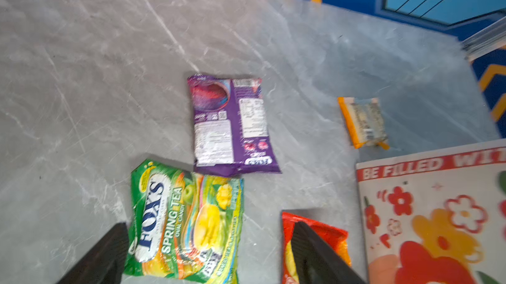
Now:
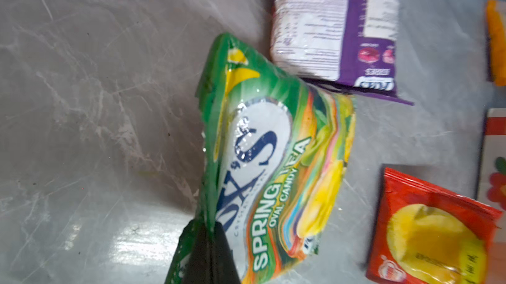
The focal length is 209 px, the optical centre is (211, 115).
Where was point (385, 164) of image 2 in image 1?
[283, 210]
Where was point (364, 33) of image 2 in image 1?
[243, 136]
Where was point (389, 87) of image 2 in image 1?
[269, 162]
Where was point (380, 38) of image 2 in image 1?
[254, 137]
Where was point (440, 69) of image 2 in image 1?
[313, 143]
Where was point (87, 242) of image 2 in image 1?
hidden
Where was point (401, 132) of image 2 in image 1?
[292, 187]
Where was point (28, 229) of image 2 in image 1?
[63, 267]
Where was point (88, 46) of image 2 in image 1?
[100, 163]
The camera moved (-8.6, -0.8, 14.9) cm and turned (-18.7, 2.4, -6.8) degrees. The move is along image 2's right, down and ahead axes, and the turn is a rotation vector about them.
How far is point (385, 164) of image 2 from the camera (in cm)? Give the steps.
Match in image 1: (283, 210)
Lens distortion: small, but non-square pixels can throw off triangulation
Depth: about 20.9 cm
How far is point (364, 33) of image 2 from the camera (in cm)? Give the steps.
Match in image 1: (243, 136)
Lens distortion: small, but non-square pixels can throw off triangulation
Depth: about 17.0 cm
